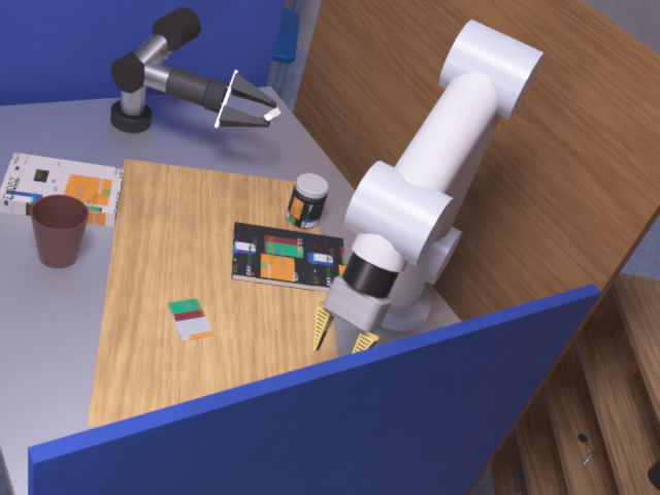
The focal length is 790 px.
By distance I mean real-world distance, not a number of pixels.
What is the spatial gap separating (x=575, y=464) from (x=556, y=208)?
33.43 inches

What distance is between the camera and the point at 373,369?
0.994m

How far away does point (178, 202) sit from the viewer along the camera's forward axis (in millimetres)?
1525

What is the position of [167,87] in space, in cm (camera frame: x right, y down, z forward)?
(-31.0, -30.6, 149.7)

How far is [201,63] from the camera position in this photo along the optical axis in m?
1.835

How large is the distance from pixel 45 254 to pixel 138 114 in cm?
45.9

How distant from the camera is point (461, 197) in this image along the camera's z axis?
4.089 ft

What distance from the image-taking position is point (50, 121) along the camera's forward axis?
1.615 meters

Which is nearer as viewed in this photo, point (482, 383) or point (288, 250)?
point (482, 383)

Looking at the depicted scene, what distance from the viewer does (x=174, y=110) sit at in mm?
1755

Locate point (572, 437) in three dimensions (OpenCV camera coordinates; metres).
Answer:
(0.613, 0.480, 1.982)

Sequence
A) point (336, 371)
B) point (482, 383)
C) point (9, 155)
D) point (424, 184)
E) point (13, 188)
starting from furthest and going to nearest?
1. point (9, 155)
2. point (13, 188)
3. point (482, 383)
4. point (424, 184)
5. point (336, 371)

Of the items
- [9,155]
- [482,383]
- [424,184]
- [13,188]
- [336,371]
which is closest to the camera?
[336,371]

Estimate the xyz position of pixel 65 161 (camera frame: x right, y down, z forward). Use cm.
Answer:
(-50.0, -16.3, 148.4)

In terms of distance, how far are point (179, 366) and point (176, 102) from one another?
2.496 feet

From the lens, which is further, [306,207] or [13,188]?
[306,207]

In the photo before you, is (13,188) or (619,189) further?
(13,188)

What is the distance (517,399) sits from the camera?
1340mm

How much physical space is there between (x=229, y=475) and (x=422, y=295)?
0.579 meters

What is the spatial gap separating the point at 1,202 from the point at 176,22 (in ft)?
1.496

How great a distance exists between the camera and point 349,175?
187.8 cm

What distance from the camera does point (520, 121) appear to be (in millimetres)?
1389

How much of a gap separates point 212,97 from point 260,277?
1.189 feet
